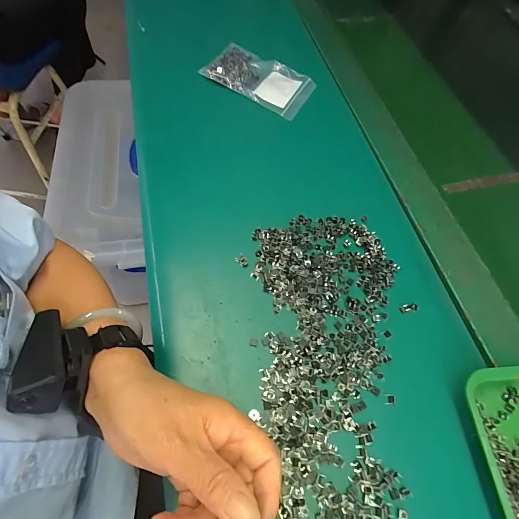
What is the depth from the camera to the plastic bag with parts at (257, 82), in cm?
47.0
